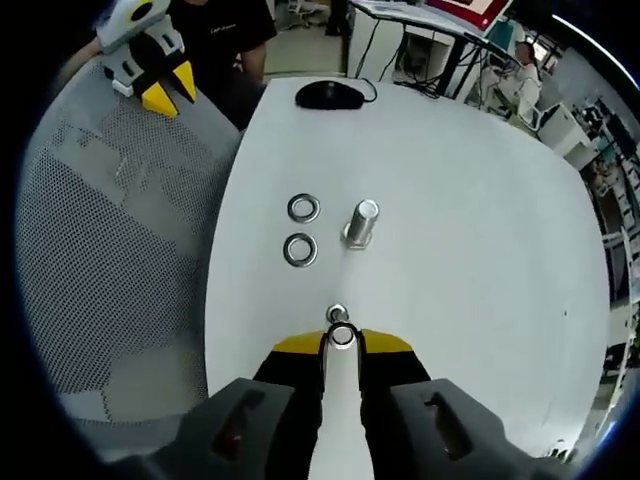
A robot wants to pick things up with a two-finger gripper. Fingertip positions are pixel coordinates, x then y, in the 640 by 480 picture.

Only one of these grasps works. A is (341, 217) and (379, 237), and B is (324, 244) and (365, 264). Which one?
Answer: A

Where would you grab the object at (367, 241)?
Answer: [[335, 228], [385, 223]]

